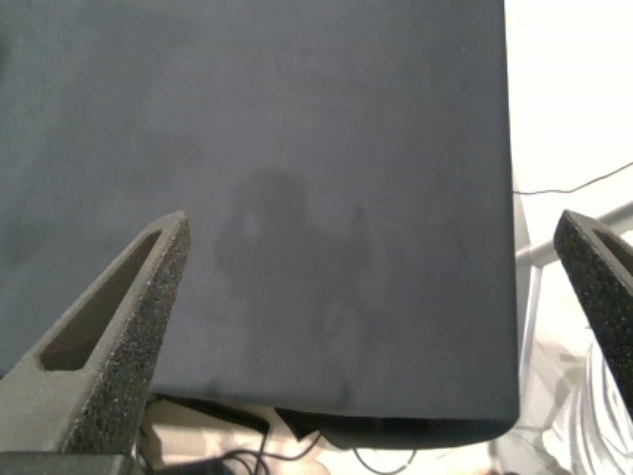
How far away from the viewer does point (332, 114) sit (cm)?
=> Roughly 46.8 centimetres.
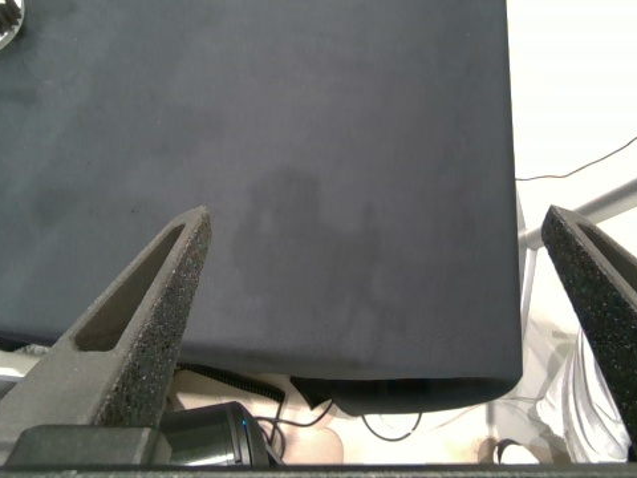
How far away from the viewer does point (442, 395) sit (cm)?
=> Roughly 47.1 centimetres.
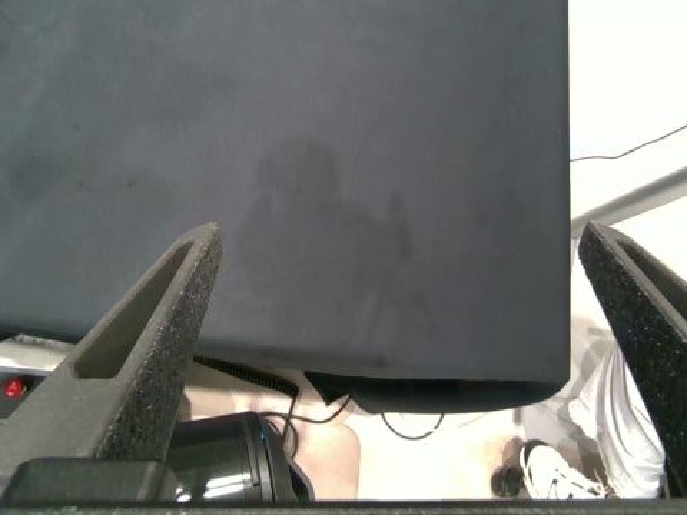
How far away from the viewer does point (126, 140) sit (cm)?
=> Roughly 35.4 centimetres.
